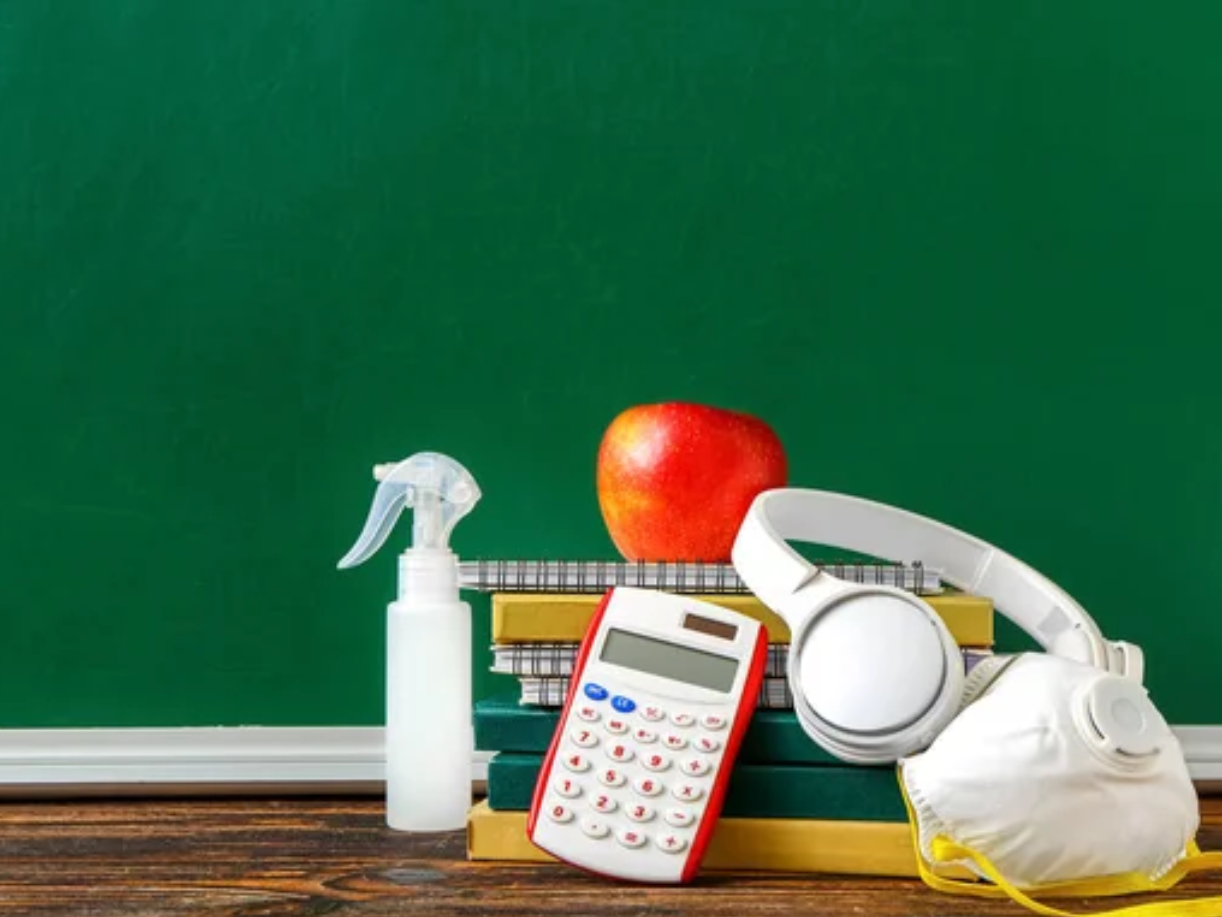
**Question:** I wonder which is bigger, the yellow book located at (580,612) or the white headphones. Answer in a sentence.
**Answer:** Of the yellow book located at (580,612) and the white headphones, the object with the longer maximum extent is the yellow book.

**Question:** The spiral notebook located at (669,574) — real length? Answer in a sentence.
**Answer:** From one end to the other, the spiral notebook located at (669,574) is roughly 0.211 metres.

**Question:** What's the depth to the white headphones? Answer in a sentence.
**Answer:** In this image, the depth of the white headphones is roughly 0.983 metres.

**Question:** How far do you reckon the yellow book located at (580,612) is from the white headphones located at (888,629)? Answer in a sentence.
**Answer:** The actual distance between the yellow book located at (580,612) and the white headphones located at (888,629) is close to 0.151 metres.

